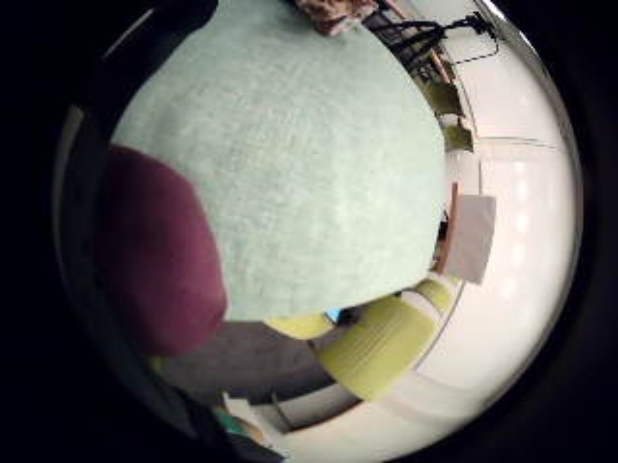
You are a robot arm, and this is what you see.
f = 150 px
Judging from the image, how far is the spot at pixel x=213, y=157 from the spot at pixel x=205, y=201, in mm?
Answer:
Around 29 millimeters.
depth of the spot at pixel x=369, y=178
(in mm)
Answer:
Around 153 millimeters.
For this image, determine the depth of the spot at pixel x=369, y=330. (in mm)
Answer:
Around 544 millimeters.
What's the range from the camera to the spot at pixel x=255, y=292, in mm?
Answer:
Around 108 millimeters.
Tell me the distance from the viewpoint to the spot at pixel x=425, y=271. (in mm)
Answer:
Around 339 millimeters.
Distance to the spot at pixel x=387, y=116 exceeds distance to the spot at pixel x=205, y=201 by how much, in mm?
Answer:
Around 79 millimeters.
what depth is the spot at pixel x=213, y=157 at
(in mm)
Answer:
Around 77 millimeters.
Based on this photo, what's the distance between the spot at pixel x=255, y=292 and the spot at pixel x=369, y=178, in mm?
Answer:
Around 160 millimeters.
